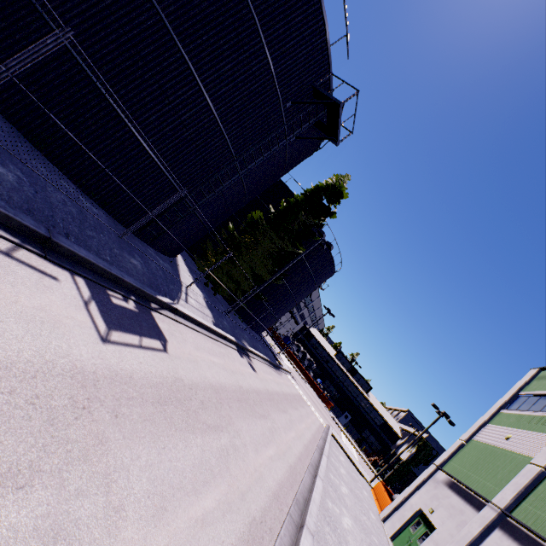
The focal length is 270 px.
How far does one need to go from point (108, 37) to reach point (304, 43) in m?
7.58

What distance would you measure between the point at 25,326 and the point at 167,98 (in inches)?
381

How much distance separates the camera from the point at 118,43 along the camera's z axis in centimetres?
898

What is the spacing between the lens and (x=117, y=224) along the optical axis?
37.8 ft

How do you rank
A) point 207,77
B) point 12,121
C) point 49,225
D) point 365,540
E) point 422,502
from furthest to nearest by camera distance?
1. point 422,502
2. point 365,540
3. point 207,77
4. point 12,121
5. point 49,225

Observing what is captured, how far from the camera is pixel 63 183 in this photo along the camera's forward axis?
915 centimetres

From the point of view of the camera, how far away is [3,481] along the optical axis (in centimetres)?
248

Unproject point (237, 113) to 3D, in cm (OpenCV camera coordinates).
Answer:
(-154, -694, 1185)

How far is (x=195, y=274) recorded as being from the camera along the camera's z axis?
2203cm

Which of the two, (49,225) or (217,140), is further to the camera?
(217,140)

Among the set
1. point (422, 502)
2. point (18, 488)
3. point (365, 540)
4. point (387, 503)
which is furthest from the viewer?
point (387, 503)

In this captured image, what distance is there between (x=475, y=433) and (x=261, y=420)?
55.4 ft

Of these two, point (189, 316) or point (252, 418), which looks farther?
point (189, 316)

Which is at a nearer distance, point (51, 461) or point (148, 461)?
point (51, 461)

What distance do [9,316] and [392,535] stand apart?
21.6 meters

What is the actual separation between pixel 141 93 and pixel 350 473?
28.1m

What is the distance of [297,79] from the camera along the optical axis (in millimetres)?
12445

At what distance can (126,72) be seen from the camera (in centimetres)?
936

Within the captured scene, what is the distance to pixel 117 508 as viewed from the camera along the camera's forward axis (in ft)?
10.6

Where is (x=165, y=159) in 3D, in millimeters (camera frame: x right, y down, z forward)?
(-4484, -4732, 11344)

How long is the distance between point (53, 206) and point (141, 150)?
448 cm

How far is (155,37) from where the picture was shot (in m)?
9.31

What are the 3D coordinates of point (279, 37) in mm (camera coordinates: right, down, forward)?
(258, -9525, 11023)
